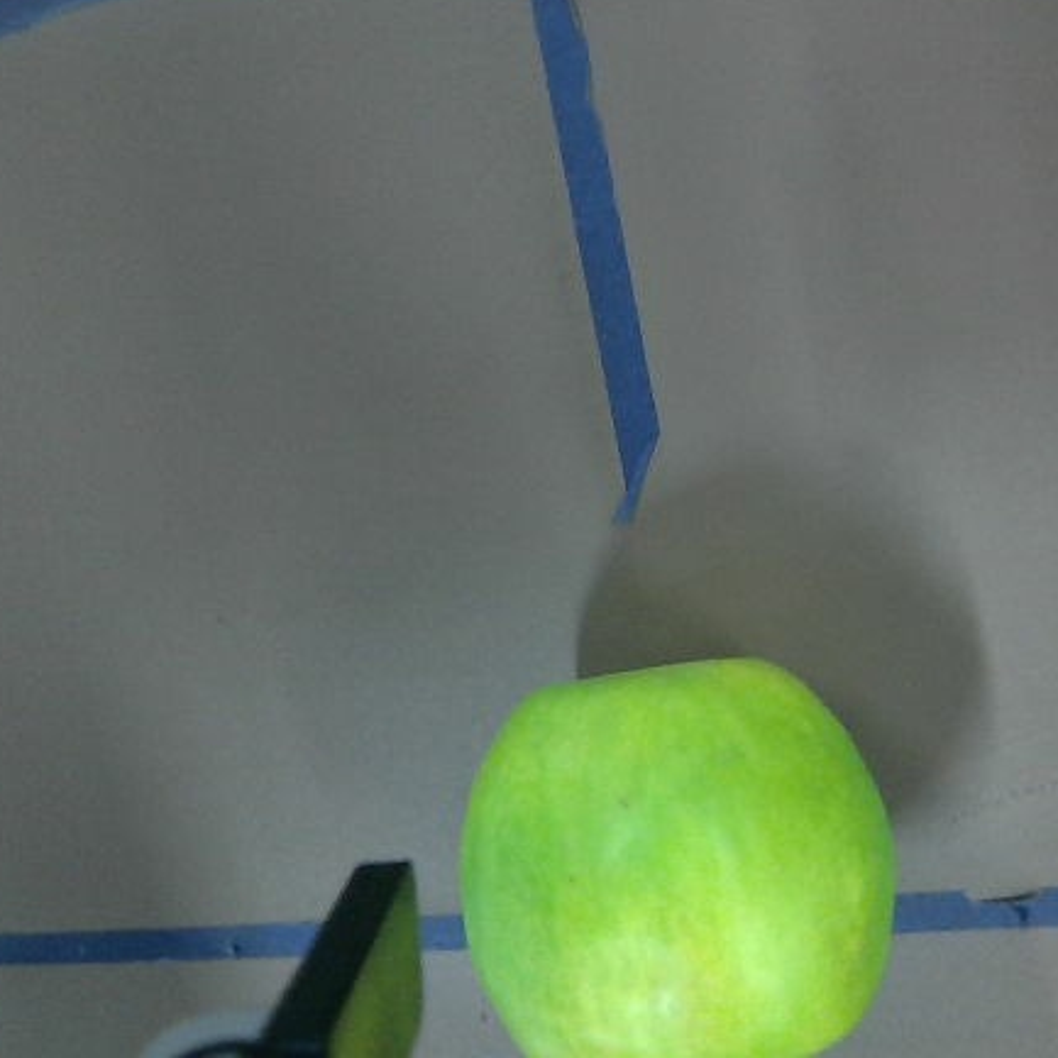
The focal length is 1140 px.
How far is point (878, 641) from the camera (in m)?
0.243
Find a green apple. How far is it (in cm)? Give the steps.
Position in the image: (680, 851)
Edges: (463, 858), (893, 858)
Size in the image = 893 - 463 = 430 px
True size: about 8.0 cm
Distance = focal length * true size / size in the image = 1140 * 8.0 / 430 = 21.2 cm
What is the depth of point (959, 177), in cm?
21.9
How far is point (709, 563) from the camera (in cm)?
24.8
